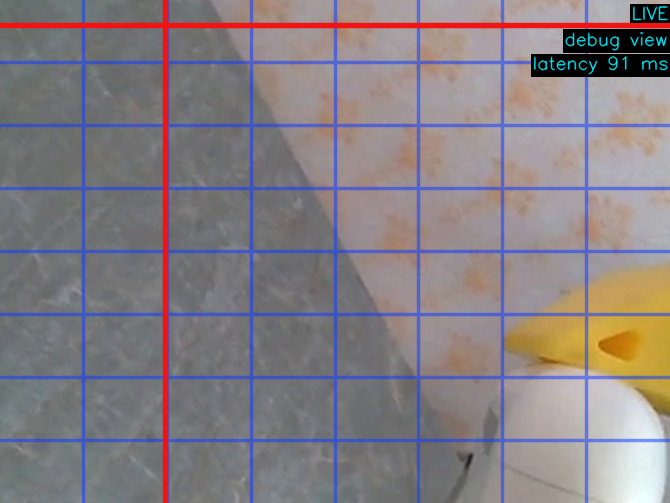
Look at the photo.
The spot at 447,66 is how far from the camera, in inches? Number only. 30.0
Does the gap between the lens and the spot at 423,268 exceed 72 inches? no
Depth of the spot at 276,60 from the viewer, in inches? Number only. 32.6
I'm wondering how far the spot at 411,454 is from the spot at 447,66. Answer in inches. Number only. 14.4
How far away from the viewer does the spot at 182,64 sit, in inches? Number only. 27.1
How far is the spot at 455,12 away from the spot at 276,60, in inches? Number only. 7.5
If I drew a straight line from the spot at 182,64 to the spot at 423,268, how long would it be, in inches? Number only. 12.5
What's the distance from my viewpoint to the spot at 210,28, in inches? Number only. 29.7
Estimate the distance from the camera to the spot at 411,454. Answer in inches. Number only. 28.7
